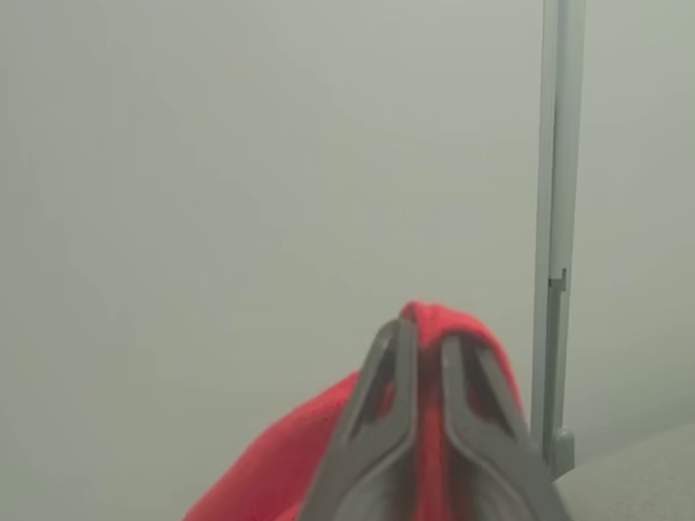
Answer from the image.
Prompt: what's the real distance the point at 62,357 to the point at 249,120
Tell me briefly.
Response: Somewhere around 11.9 in.

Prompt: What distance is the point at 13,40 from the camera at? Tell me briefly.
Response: About 24.1 in.

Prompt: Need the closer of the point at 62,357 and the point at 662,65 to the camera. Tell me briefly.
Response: The point at 62,357 is in front.

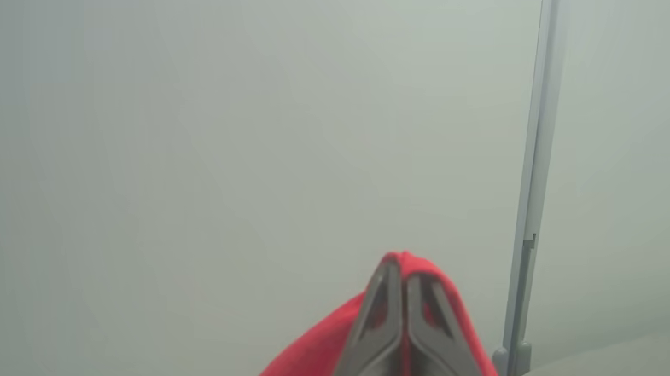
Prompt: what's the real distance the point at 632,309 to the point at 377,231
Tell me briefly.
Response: Somewhere around 33.7 in.

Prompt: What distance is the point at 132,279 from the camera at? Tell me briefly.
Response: About 24.5 in.

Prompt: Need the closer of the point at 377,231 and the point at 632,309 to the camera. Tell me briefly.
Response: The point at 377,231 is in front.

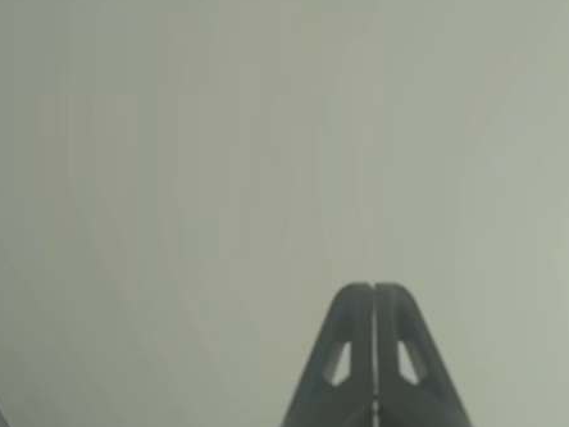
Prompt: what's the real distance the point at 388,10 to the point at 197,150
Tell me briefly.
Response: Somewhere around 9.0 in.

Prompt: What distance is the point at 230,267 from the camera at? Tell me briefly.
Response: About 28.0 in.

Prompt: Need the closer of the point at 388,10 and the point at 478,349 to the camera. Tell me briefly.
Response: The point at 388,10 is in front.

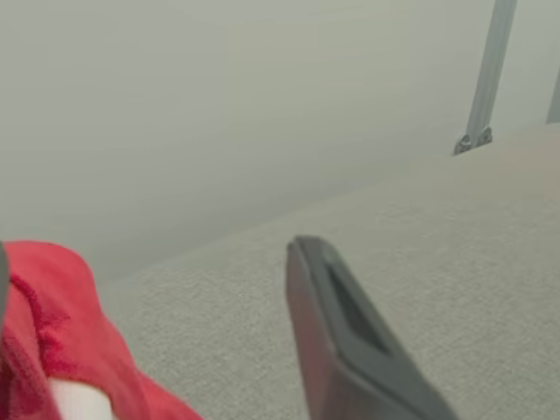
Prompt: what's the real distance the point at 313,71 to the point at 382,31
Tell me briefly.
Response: Somewhere around 5.7 in.

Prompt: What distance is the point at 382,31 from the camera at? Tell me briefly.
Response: About 40.4 in.

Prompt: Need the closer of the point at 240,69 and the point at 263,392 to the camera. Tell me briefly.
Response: The point at 263,392 is in front.

